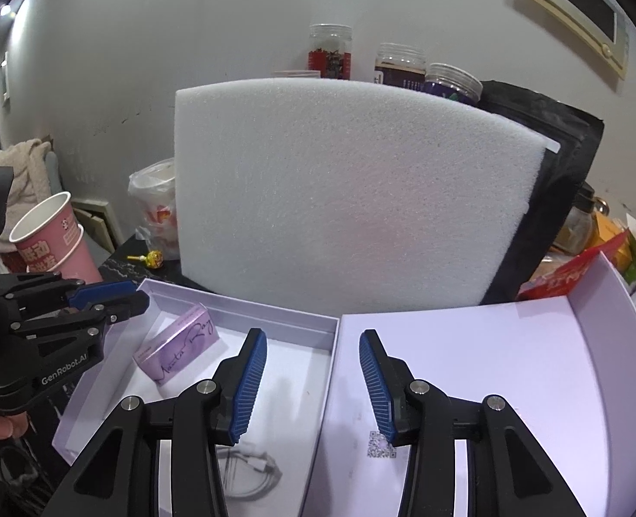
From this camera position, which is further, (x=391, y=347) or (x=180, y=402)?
(x=391, y=347)

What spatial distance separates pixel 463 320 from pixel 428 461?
0.167 m

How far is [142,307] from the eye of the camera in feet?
0.526

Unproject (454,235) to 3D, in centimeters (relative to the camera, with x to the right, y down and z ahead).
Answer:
(9.9, -1.7, 17.4)

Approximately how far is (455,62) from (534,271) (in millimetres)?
295

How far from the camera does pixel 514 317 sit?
0.169m

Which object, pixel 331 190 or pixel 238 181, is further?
pixel 238 181

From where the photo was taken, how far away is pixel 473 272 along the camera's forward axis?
0.596 feet

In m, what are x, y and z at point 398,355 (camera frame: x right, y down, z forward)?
(0.060, 0.071, 0.181)

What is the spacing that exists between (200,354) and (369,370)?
21.6 cm

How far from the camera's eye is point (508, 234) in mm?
157

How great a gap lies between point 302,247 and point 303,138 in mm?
93

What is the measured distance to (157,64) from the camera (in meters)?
0.359

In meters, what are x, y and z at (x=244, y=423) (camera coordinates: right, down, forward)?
(-0.023, 0.052, 0.071)

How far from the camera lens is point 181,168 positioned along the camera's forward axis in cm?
25.6

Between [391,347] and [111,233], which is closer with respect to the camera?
[391,347]

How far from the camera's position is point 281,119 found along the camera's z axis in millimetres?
183

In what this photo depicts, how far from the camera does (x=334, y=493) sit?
114mm

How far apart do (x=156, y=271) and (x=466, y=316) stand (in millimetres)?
391

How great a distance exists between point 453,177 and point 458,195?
1.3 centimetres

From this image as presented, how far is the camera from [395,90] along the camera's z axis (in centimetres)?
14.2

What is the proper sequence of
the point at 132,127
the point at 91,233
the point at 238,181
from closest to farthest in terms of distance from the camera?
the point at 238,181
the point at 132,127
the point at 91,233

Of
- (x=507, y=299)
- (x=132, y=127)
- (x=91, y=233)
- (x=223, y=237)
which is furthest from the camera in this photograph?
(x=91, y=233)
